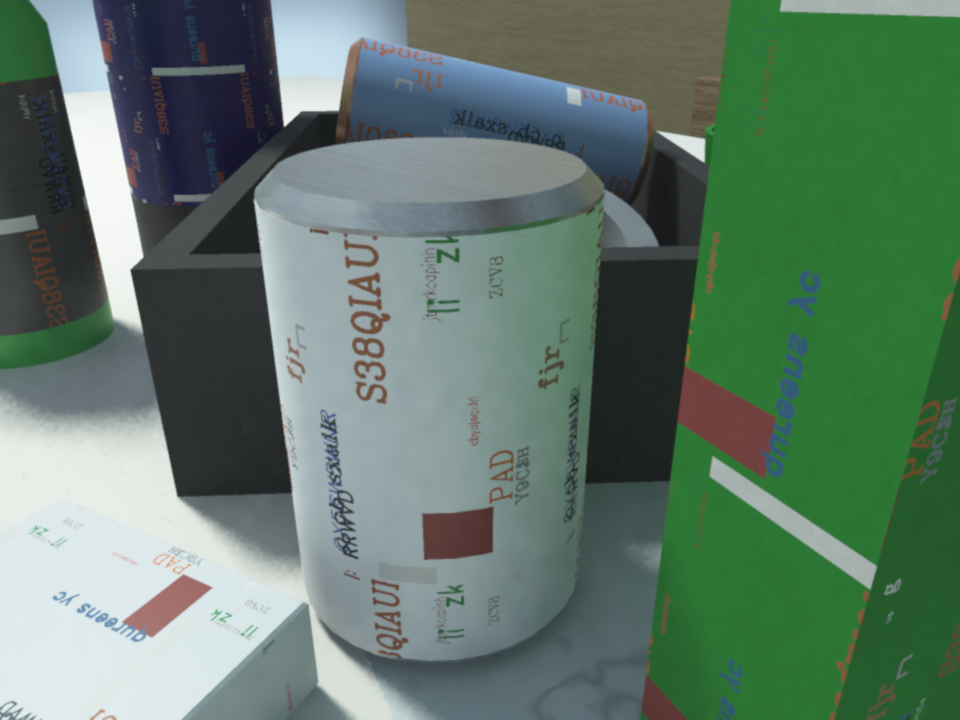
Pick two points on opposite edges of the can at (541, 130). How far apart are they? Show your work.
True size ≈ 13.2 cm
Edges: (342, 89), (651, 153)
Apparent size = √((651 − 342)² + (153 − 89)²) = 316 px
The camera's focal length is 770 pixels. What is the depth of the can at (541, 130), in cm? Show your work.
Distance = focal length × true size / apparent size = 770 × 13.2 / 316 = 32.2 cm
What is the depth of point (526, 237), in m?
0.14
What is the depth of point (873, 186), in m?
0.09
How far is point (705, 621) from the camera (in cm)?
12.7
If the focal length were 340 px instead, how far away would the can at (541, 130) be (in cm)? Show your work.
Distance = focal length × true size / apparent size = 340 × 13.2 / 316 = 14.2 cm
